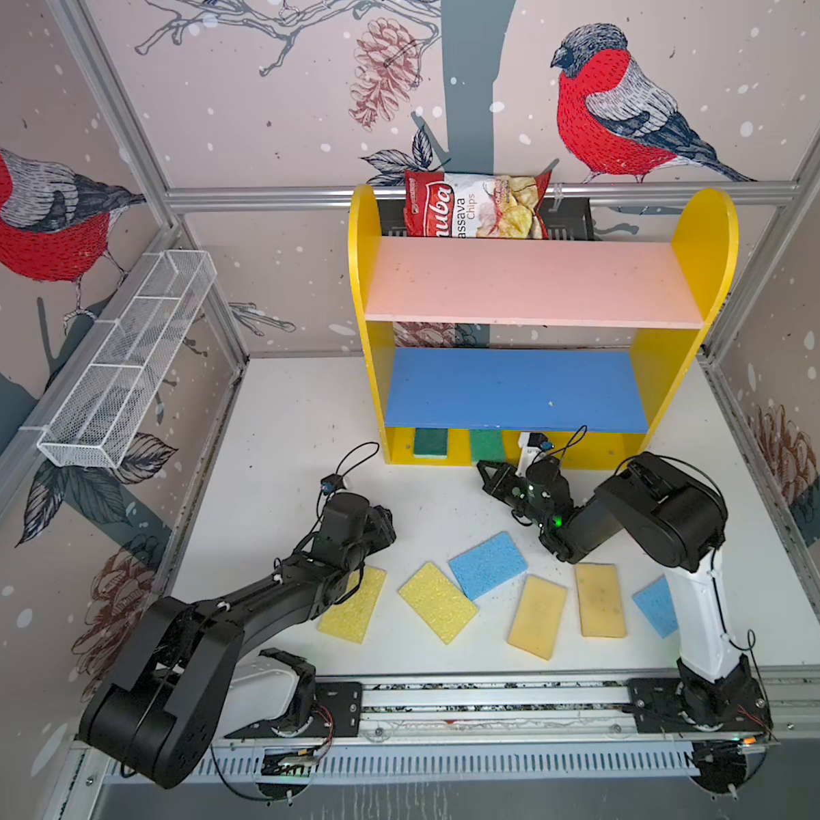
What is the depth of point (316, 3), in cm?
75.2
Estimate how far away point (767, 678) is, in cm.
77.8
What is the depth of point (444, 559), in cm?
90.0
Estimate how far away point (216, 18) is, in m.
0.756
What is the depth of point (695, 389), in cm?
117.9
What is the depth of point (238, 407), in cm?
115.6
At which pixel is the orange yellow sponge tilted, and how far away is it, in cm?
(535, 629), 81.6 cm
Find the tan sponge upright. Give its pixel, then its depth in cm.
(599, 605), 83.7 cm
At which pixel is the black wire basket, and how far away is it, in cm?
(562, 218), 92.8 cm
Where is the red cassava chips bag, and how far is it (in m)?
(440, 204), 0.874 m
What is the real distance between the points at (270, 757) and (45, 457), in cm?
52.3
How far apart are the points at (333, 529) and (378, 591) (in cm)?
22.6
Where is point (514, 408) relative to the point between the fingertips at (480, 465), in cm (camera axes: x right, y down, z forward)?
6.3, -11.4, -5.6
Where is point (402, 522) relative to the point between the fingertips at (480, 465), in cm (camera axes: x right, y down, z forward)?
-15.0, 10.1, -5.8
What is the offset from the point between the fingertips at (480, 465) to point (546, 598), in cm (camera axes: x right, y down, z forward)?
10.4, 20.5, -15.4
